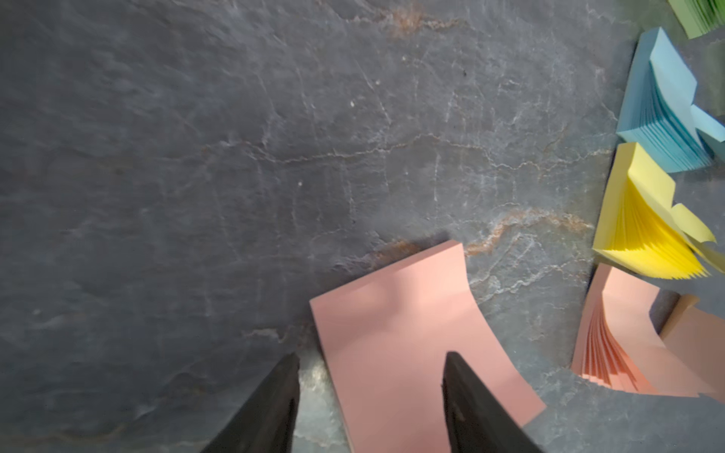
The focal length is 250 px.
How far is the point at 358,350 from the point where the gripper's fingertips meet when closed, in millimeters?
17

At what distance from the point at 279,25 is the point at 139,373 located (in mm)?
125

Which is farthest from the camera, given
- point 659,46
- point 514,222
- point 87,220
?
point 659,46

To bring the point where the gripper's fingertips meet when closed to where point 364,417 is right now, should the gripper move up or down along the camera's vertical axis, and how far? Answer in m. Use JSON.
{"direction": "down", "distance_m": 0.030}

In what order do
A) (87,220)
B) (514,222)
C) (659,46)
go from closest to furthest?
1. (87,220)
2. (514,222)
3. (659,46)

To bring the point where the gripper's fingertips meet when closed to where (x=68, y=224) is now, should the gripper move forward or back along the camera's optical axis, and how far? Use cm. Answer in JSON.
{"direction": "back", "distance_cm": 1.9}

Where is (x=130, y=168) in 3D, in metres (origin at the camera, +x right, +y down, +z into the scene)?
(-0.075, -0.016, 0.081)

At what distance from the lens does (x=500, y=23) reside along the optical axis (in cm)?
14.0

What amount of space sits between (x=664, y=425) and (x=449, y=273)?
0.327 meters

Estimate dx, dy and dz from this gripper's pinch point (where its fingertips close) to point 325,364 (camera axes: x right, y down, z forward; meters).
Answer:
(-0.017, 0.007, 0.015)

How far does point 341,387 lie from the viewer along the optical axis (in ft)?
0.355

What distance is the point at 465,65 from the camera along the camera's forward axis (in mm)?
132

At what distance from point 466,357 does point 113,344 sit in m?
0.148

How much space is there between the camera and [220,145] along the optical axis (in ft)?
0.298

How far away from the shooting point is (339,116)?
10.7 centimetres

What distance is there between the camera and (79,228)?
3.05 inches

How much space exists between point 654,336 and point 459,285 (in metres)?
0.189

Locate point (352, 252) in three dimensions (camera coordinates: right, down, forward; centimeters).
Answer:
(-0.6, 1.2, 11.2)

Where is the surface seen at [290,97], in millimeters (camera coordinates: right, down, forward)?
(-29, -46, 99)

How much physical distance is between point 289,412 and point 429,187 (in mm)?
104

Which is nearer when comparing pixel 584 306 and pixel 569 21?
pixel 569 21

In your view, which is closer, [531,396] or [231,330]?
[231,330]

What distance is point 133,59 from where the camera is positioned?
0.080 m

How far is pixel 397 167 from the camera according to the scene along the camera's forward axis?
119mm

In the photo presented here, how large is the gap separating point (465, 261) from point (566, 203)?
0.093 m

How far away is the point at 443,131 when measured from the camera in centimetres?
12.8

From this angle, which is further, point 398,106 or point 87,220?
point 398,106
